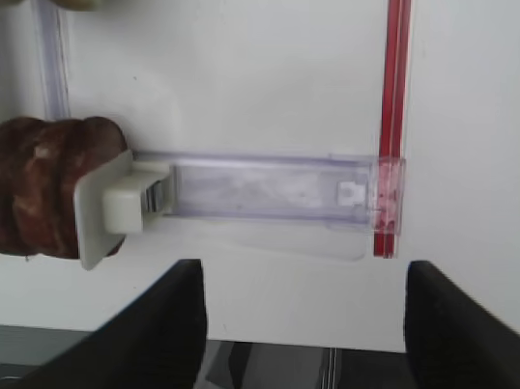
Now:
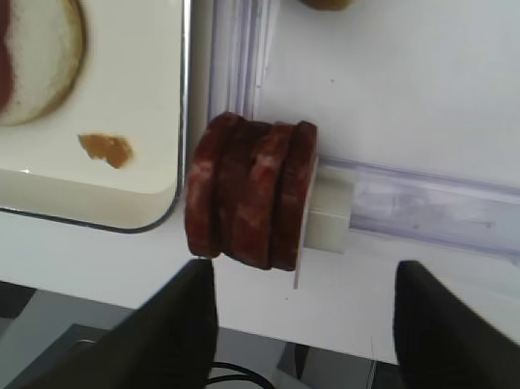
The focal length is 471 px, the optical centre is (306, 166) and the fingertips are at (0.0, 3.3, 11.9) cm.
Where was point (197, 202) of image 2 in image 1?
out of view
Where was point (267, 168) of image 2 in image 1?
[38, 159]
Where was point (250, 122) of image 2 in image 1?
[46, 123]
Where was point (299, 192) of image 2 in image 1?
[74, 178]
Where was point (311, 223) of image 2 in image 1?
[104, 208]
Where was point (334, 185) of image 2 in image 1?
[140, 175]
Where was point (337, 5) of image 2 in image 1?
[80, 2]
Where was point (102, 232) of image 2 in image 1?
out of view
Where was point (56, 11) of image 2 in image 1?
out of view
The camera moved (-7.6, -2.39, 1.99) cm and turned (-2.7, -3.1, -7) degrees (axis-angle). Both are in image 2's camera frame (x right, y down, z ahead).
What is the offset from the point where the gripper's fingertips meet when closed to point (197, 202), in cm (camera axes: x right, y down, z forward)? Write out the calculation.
Same point in image 1: out of view, so can't triangulate
Estimated depth ≈ 17.2 cm
Right of the camera = (x − centre x) × depth ÷ focal length = (197 − 306) × 17.2 ÷ 471 = -4.0 cm
Down from the camera = (y − centre y) × depth ÷ focal length = (202 − 166) × 17.2 ÷ 471 = 1.3 cm
From the fingertips = (right, down, depth) − fingertips = (-4.0, 1.3, 17.2) − (0.0, 3.3, 11.9) = (-4.0, -2.0, 5.3) cm
Would closing now pinch that exact spot? no
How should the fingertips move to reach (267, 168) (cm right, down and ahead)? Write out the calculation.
Same point in image 1: (38, 159)
Lens distortion: small
With the camera's turn undone = (38, 159) rotated by (2.7, 3.1, 7) degrees = (74, 107)
Shift in x = 74 − 267 = -193 px
Pixels from centre = 74 − 306 = -232 px
Depth = (focal length × move right − pixels from centre × move ahead) ÷ shift = (471 × (-7.6) − (-232) × 1.99) ÷ (-193) = (-3579.6 − (-461.68)) ÷ (-193) = -3117.92 ÷ (-193) = 16.2 cm
Right of the camera = (x − centre x) × depth ÷ focal length = (267 − 306) × 16.2 ÷ 471 = -1.3 cm
Down from the camera = (y − centre y) × depth ÷ focal length = (168 − 166) × 16.2 ÷ 471 = 0.1 cm
From the fingertips = (right, down, depth) − fingertips = (-1.3, 0.1, 16.2) − (0.0, 3.3, 11.9) = (-1.3, -3.2, 4.3) cm
Would closing now pinch that exact spot? no
